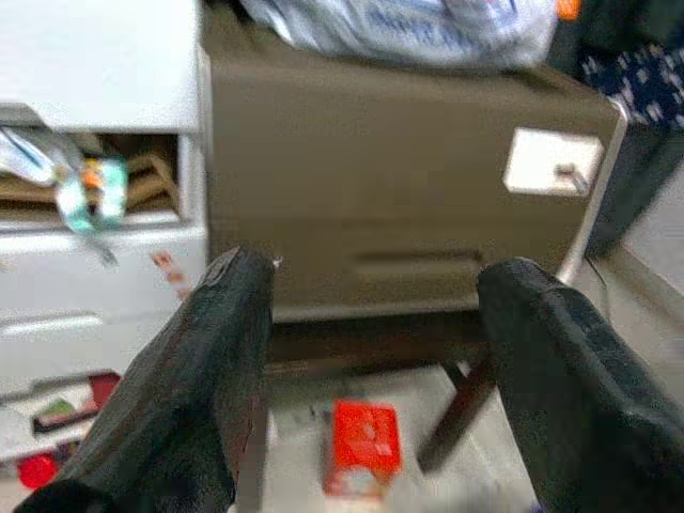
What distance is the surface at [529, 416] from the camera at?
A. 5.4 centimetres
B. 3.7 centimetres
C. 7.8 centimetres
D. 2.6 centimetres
C
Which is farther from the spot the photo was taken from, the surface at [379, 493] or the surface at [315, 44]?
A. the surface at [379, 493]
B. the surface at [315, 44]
A
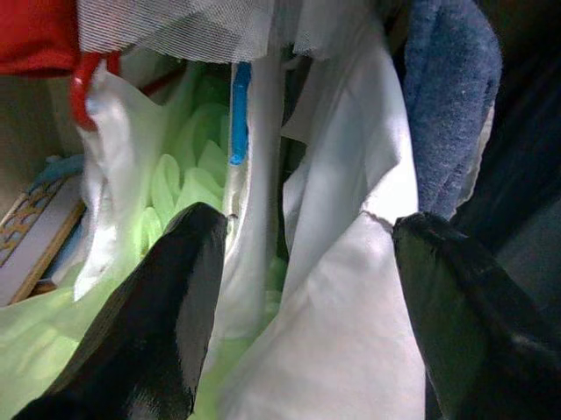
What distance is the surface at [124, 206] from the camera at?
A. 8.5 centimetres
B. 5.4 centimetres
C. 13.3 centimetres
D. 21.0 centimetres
D
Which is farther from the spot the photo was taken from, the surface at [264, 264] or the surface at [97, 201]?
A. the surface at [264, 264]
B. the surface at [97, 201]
A
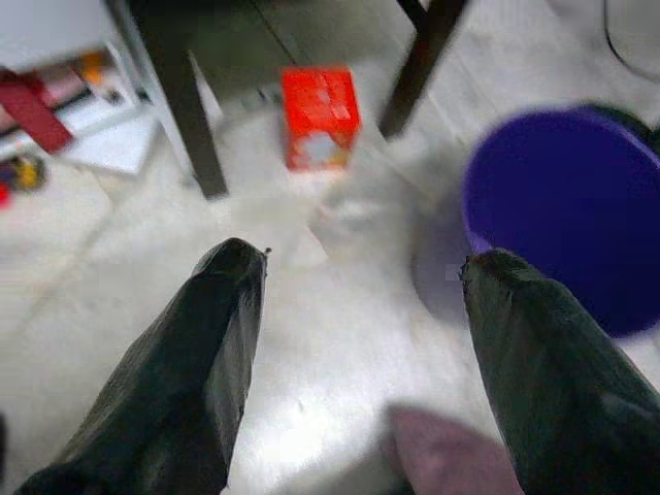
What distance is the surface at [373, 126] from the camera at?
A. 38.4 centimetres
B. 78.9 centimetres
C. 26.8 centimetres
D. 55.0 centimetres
B
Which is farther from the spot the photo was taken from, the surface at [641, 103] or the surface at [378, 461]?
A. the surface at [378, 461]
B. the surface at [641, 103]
B
